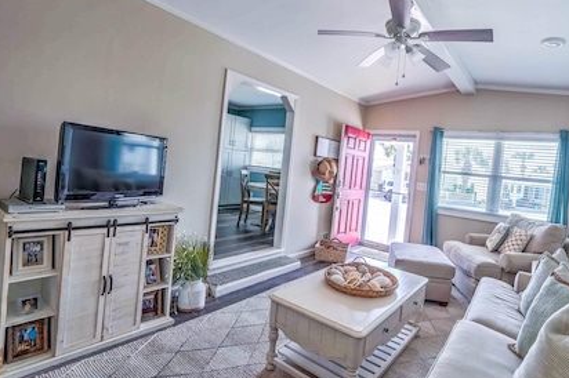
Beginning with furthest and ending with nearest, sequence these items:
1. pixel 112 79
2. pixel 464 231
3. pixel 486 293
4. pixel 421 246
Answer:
pixel 464 231, pixel 421 246, pixel 112 79, pixel 486 293

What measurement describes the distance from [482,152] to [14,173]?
16.0ft

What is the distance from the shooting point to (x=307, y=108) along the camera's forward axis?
4212 millimetres

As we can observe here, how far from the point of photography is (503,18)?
221cm

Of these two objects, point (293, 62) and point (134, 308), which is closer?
point (134, 308)

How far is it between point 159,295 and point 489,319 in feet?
7.77

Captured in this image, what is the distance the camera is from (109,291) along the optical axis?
93.4 inches

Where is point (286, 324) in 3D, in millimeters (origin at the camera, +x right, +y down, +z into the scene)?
(45, 815, 2005)

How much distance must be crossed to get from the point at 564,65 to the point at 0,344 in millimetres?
4870

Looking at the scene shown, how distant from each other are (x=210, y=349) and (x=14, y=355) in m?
1.04

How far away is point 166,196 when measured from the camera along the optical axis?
3.05 m

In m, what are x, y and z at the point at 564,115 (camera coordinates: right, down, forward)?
(3.56, -0.94, 3.44)

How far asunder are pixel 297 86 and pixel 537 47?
8.59 ft

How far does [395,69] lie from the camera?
3.87 m

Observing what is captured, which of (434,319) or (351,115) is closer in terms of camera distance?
(434,319)

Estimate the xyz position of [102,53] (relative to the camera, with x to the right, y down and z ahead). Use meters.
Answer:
(-1.27, -1.00, 2.54)

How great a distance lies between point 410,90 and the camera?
448 centimetres

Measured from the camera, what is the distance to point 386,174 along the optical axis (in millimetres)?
5134

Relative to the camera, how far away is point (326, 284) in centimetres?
223

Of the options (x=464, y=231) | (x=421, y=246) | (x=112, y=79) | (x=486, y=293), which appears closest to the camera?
(x=486, y=293)

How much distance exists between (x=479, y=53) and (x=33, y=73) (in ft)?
12.3

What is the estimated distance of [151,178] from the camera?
271 centimetres

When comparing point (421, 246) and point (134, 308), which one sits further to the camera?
point (421, 246)
